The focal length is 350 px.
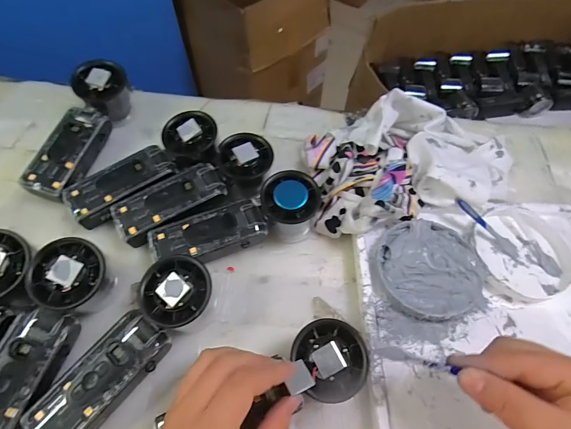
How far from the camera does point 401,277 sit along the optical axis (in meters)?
0.340

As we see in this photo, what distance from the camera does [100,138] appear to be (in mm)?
393

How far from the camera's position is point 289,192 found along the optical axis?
0.339 meters

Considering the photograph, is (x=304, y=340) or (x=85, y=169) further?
(x=85, y=169)

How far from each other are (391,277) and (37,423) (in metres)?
0.311

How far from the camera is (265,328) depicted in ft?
1.081

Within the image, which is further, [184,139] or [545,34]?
[545,34]

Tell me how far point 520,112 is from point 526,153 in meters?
0.458

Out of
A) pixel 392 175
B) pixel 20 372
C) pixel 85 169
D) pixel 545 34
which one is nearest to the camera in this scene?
pixel 20 372

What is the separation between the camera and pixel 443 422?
28.0cm

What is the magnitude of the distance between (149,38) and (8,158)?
736 mm

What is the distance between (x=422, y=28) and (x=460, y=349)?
0.939 metres

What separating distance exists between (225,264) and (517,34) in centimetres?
101.1

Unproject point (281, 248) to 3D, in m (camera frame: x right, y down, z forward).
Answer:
(-0.004, 0.036, 0.371)

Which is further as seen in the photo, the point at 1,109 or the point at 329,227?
the point at 1,109

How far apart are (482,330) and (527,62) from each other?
0.799 metres

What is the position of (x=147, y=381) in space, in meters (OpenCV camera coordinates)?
(-0.119, 0.143, 0.301)

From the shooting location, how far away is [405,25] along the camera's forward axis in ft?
3.161

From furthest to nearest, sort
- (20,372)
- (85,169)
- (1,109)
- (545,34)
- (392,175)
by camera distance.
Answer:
(545,34) → (1,109) → (85,169) → (392,175) → (20,372)

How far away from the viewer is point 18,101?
17.46 inches

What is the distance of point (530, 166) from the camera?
452mm

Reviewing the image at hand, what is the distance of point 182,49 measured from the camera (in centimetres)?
105.8

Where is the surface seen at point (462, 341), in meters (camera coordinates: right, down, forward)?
(0.160, 0.115, 0.317)
